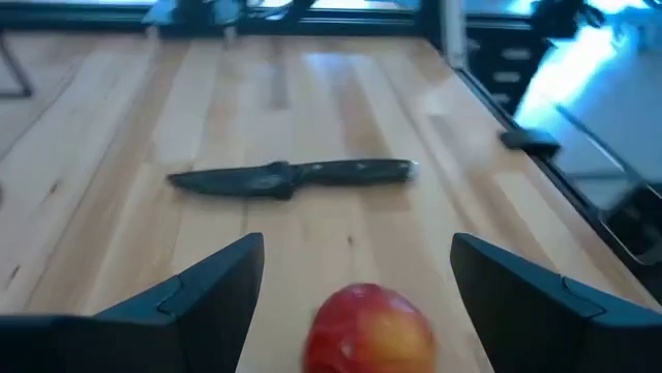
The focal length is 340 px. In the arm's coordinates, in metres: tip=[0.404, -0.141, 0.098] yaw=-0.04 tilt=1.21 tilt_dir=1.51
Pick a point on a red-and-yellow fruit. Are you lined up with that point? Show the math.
Red-and-yellow fruit: pixel (372, 331)
Spot straight below the gripper: (352, 321)
Error right in the picture: about 0.008 m
Error up in the picture: about -0.004 m
Picture right, in the arm's axes = (cos(yaw), sin(yaw)) = (cos(-0.04), sin(-0.04)) = (0.999, -0.040)
Picture up, in the arm's axes = (-sin(yaw), cos(yaw)) = (0.040, 0.999)
Move = error right * picture right + error up * picture up = 0.008 * (0.999, -0.040) + (-0.004) * (0.040, 0.999) = (0.008, -0.004) m
Goal = tip + move = (0.404, -0.141) + (0.008, -0.004) = (0.412, -0.145) m
Distance to move = sqrt(0.008^2 + (-0.004)^2) = 0.009 m
Lined up (within 0.02 m)? 0.009 < 0.02, so yes
